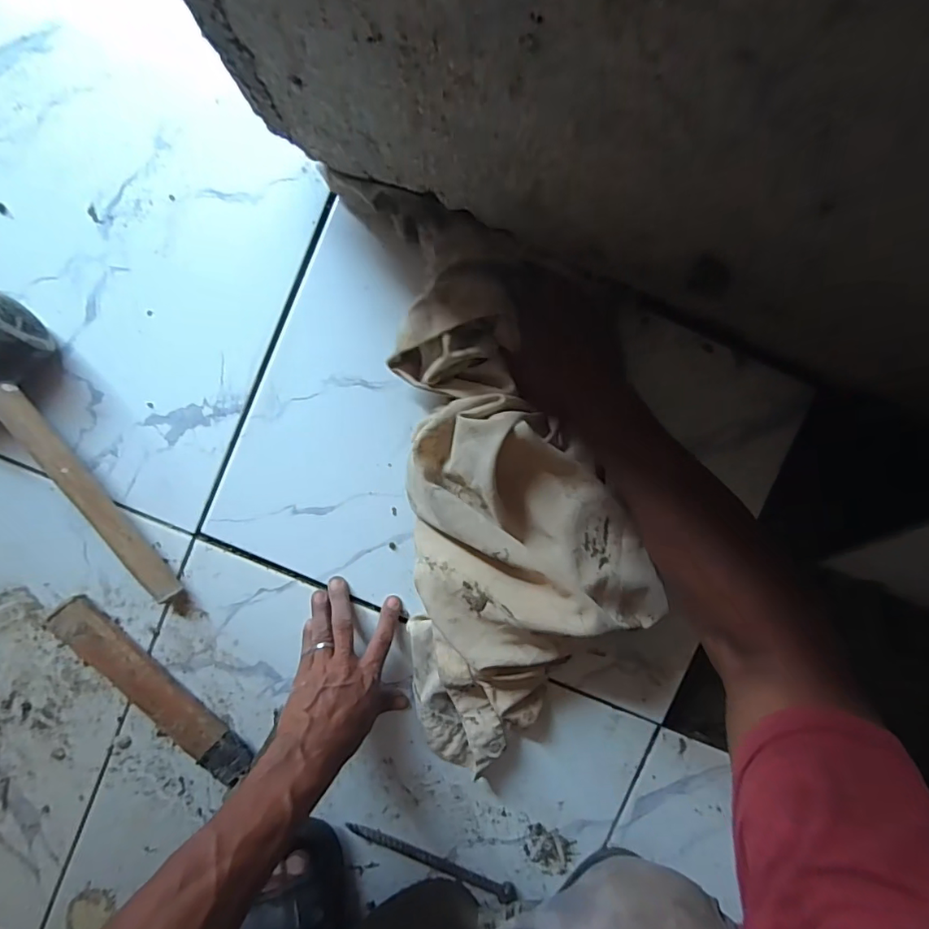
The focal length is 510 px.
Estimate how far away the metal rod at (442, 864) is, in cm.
51.4
